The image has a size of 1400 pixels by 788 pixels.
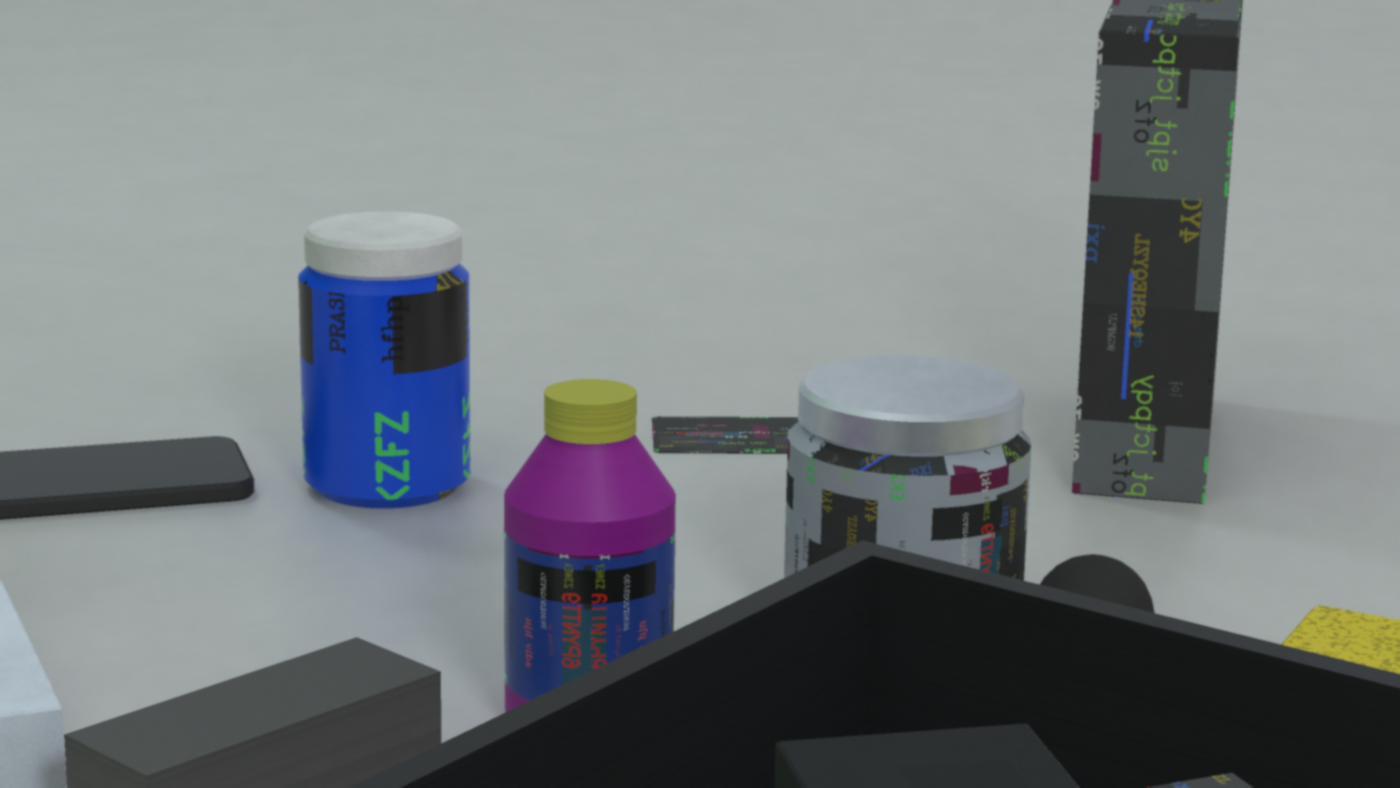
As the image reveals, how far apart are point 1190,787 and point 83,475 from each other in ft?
1.896

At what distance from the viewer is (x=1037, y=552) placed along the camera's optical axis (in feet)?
3.482

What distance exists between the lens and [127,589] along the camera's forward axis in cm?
100.4

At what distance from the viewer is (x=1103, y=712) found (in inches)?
31.31

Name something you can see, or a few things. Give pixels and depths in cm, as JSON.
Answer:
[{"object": "box", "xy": [1155, 247], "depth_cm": 109.7}, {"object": "bottle", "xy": [585, 542], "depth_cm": 84.8}]

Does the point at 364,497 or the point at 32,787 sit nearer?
the point at 32,787

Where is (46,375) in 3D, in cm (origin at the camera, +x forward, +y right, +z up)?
(128.0, -31.4, 0.9)

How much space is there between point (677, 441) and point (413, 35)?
119.6 centimetres

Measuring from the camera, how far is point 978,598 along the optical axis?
813 millimetres

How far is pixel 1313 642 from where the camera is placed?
88.9cm

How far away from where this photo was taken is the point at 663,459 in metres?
1.170

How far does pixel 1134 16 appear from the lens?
1116 mm

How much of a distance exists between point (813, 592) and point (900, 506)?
0.108m

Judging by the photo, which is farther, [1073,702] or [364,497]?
[364,497]

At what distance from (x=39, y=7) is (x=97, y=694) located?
164.7 cm

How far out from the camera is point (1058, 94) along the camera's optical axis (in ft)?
6.839

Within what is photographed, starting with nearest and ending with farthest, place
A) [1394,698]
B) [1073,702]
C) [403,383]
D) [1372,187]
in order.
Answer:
[1394,698], [1073,702], [403,383], [1372,187]

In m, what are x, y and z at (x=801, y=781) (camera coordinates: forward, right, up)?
(0.651, 0.025, -0.095)
